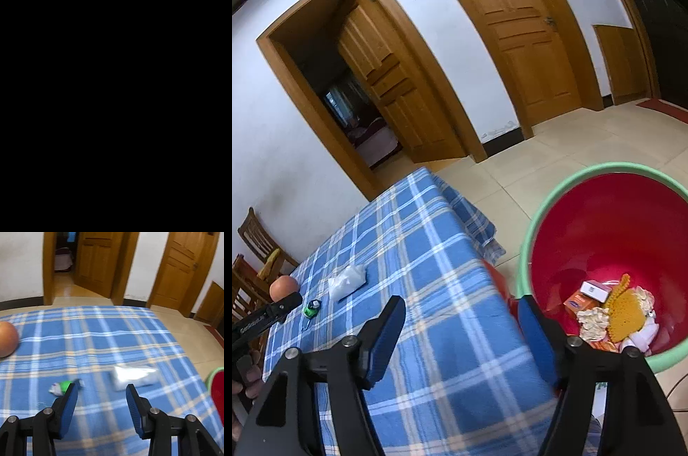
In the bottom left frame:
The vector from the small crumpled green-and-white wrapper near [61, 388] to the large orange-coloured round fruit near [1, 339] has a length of 14 centimetres.
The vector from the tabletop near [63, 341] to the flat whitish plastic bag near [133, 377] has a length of 15 centimetres.
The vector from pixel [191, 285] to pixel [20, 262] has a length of 250 centimetres.
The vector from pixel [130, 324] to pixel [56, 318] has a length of 18 centimetres.
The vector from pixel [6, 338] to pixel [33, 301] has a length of 144 centimetres.
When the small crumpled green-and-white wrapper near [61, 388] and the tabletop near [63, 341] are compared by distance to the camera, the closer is the small crumpled green-and-white wrapper.
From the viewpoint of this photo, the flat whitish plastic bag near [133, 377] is 18 centimetres away.
